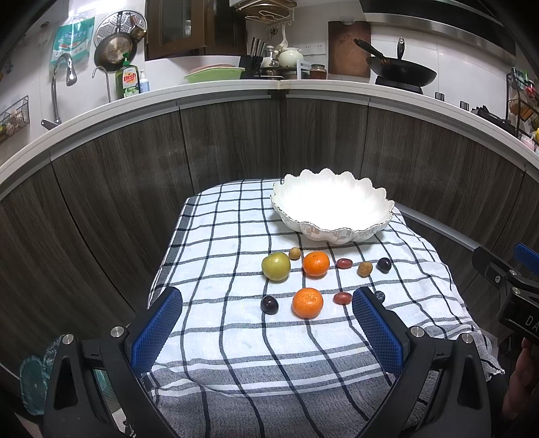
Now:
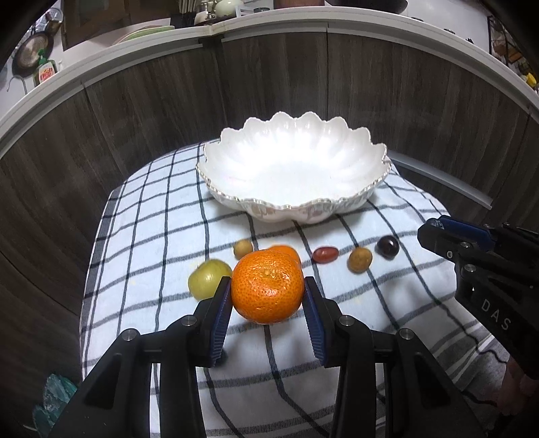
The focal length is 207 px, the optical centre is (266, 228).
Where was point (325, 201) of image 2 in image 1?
[348, 229]
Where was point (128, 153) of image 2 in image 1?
[202, 173]
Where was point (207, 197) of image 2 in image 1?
[270, 220]
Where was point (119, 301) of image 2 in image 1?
[198, 271]
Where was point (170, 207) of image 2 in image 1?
[242, 221]
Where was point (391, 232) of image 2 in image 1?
[388, 257]
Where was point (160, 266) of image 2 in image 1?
[235, 255]
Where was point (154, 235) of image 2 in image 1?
[230, 235]
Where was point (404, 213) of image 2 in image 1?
[400, 248]
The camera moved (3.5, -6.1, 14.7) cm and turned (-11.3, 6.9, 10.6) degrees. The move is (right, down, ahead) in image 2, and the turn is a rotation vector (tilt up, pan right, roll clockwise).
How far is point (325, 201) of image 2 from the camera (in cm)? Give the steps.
Same point in image 1: (348, 229)
Lens distortion: small
Without the rotation = (348, 229) rotated by (11.3, -6.9, -10.6) degrees = (317, 176)
Shift in y = 176 − 201 = -25 px
Pixels from centre = 176 − 228 = -52 px
Depth = (focal length × move down − pixels from centre × move ahead) / shift = (207 × (-6.1) − (-52) × 14.7) / (-25) = (-1262.7 − (-764.4)) / (-25) = -498.3 / (-25) = 19.9 cm
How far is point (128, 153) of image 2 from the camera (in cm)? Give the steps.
Same point in image 1: (202, 173)
Lens distortion: too large to triangulate
Estimated depth ≈ 43.5 cm
